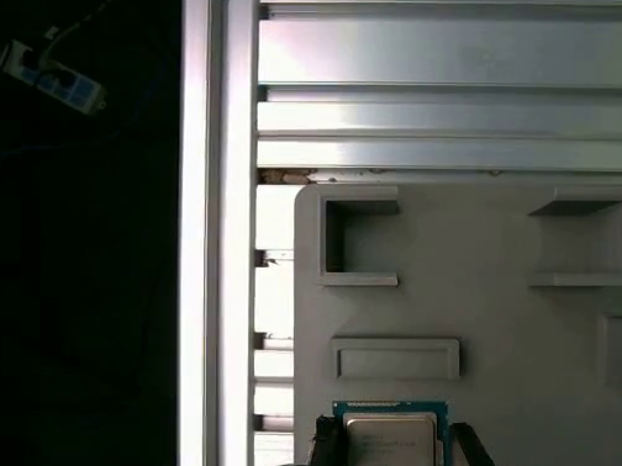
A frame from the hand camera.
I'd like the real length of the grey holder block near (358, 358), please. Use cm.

5.5

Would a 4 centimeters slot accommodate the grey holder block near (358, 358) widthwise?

yes

